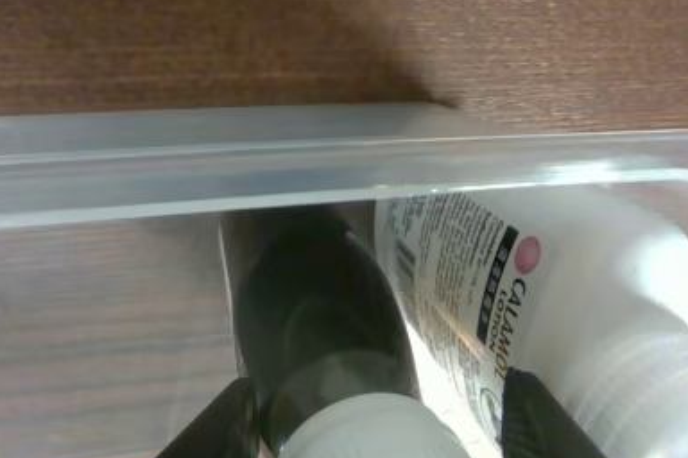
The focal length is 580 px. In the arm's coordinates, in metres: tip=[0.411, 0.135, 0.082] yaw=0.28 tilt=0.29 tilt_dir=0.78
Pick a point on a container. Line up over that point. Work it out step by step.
Container: pixel (11, 330)
Going straight down, the gripper lands at: (286, 227)
Offset right in the image ≈ -0.081 m
Offset up in the image ≈ -0.026 m
Image right, in the arm's axes = (cos(yaw), sin(yaw)) = (cos(0.28), sin(0.28)) = (0.961, 0.276)
Image up, in the arm's axes = (-sin(yaw), cos(yaw)) = (-0.276, 0.961)
Move = offset right × image right + offset up × image up = -0.081 × (0.961, 0.276) + (-0.026) × (-0.276, 0.961) = (-0.071, -0.047) m
Goal = tip + move = (0.411, 0.135) + (-0.071, -0.047) = (0.340, 0.088) m
Length of the move = √((-0.071)² + (-0.047)²) = 0.085 m
Lined up before moving (within 0.02 m)? 0.085 ≥ 0.02, so no
